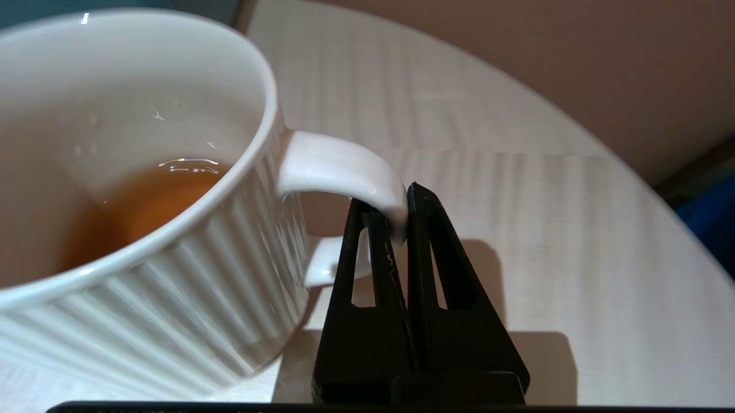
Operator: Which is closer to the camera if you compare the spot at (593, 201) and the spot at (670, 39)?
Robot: the spot at (593, 201)
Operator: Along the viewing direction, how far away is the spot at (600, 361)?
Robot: 0.143m
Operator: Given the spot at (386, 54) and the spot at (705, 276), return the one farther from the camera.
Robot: the spot at (386, 54)
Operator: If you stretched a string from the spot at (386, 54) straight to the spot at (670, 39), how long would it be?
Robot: 0.253m
